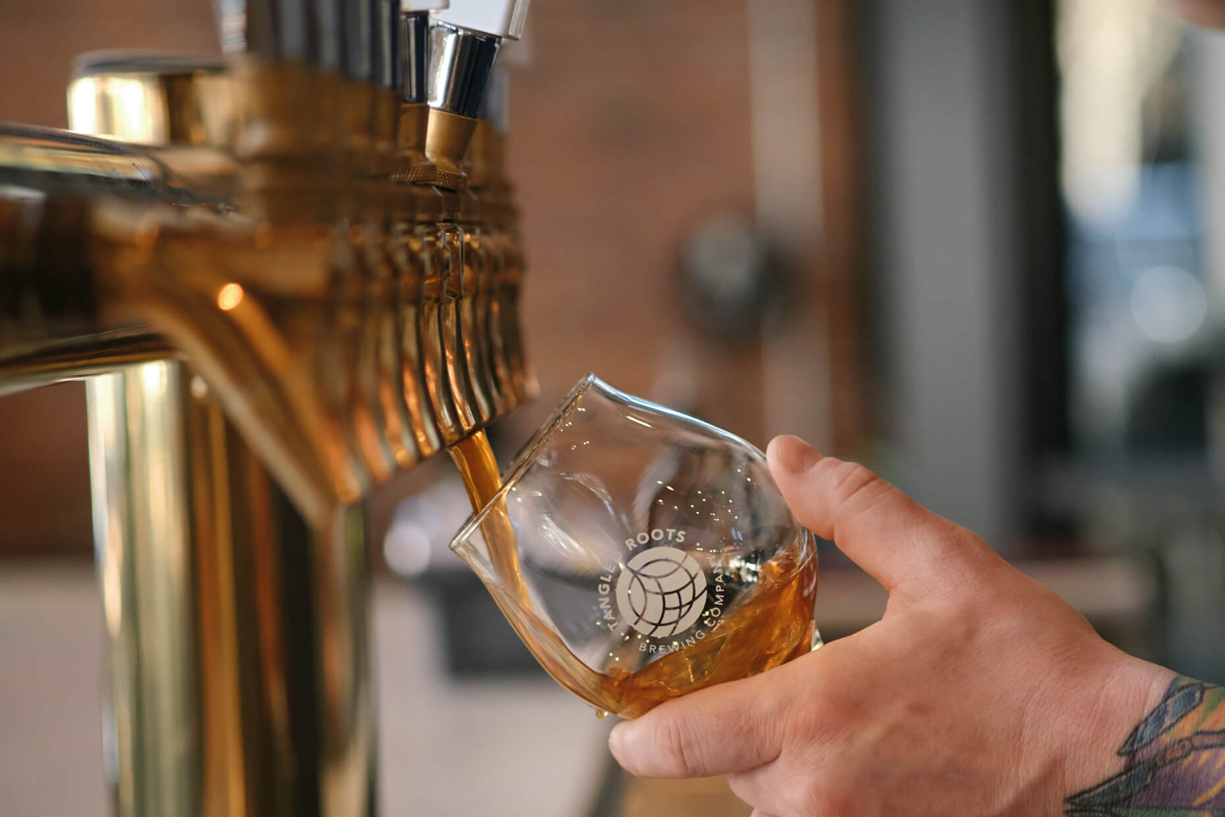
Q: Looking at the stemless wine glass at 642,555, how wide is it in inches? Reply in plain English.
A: The real width of the stemless wine glass at 642,555 is roughly 3.1 inches.
